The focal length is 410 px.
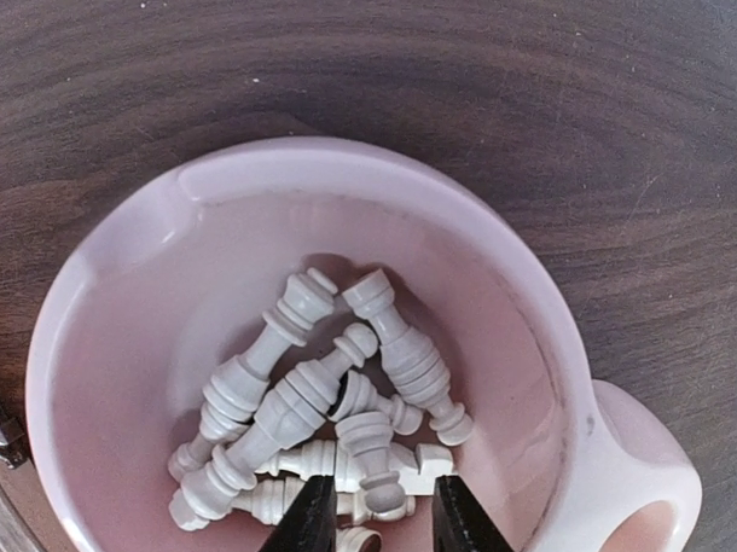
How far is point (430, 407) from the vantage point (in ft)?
0.380

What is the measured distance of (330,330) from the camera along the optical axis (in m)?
0.116

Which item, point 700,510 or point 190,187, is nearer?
point 190,187

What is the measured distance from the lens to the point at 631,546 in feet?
0.320

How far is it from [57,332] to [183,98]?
0.086 m

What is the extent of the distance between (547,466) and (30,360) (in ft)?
0.409

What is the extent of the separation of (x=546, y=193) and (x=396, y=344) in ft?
0.245

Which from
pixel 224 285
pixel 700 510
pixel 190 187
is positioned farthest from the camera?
pixel 700 510

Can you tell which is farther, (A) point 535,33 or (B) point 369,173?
(A) point 535,33

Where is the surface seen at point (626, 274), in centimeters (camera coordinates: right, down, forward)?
(9.9, -0.1, 13.7)

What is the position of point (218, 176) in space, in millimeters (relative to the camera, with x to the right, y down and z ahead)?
(-29, -19, 73)

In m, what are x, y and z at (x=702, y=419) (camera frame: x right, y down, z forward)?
(0.164, 0.071, 0.146)

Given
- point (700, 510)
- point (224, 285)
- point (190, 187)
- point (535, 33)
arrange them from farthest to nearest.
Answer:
point (700, 510)
point (535, 33)
point (224, 285)
point (190, 187)

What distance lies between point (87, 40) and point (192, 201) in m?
0.111

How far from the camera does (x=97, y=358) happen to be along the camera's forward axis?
82 mm

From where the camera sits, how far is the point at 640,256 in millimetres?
137

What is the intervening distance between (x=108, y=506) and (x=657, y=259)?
8.16 inches

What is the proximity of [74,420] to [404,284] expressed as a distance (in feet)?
0.314

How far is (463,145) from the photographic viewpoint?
0.421ft

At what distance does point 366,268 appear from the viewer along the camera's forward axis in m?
0.114

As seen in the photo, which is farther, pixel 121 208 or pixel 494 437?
pixel 494 437

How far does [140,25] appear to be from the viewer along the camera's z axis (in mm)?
115

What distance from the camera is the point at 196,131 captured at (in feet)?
0.392
